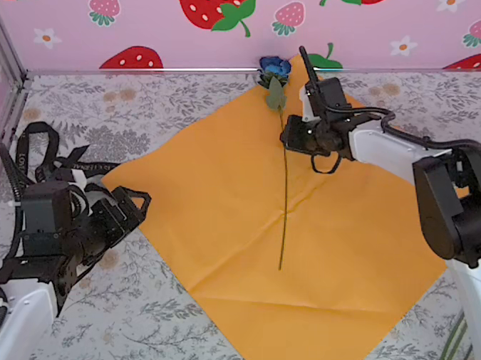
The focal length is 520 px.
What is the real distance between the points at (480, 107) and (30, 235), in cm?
98.6
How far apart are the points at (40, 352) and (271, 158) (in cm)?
54.7
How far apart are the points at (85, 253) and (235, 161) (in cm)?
41.3
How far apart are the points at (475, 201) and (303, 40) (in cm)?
66.1
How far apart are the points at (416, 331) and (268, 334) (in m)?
0.247
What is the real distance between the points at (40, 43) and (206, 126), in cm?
44.0
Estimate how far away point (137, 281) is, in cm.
92.0
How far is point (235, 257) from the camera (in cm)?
94.5
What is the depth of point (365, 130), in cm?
80.0
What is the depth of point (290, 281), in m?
0.918
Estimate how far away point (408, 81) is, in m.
1.234
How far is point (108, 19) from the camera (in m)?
1.170
